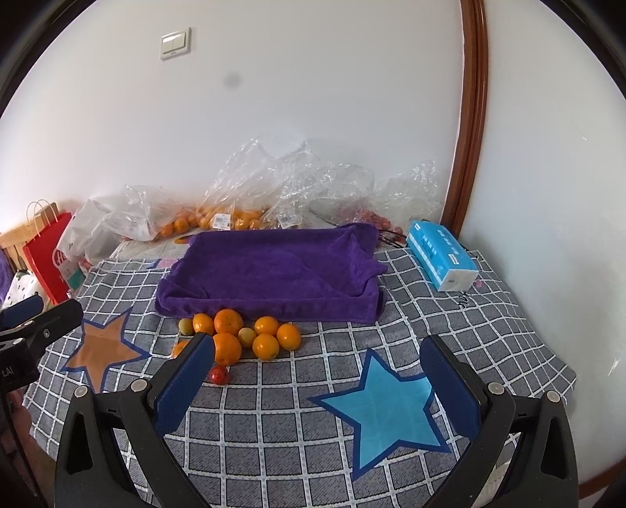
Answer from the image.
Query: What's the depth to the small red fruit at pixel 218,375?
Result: ~9.6 inches
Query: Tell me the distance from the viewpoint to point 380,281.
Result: ~16.3 inches
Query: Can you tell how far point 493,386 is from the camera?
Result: ~2.4 inches
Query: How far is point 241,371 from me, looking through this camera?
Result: ~10.7 inches
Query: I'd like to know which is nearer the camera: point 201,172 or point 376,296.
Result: Point 376,296
